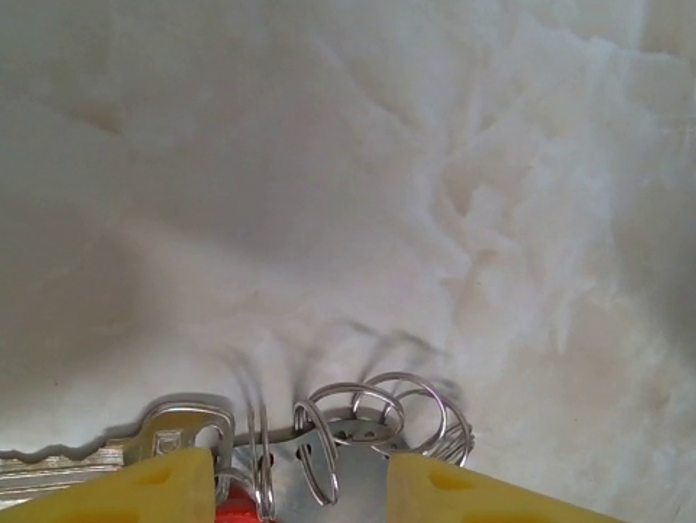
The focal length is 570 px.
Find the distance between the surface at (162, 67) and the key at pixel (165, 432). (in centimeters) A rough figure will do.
Just about 7 cm.
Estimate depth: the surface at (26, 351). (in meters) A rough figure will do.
0.09 m or so.
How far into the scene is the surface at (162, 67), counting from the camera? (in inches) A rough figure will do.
It's about 4 in away.
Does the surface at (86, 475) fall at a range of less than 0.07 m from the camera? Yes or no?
No
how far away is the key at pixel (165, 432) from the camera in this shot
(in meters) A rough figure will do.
The depth is 0.11 m.
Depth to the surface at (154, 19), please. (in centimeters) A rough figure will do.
Looks like 9 cm.
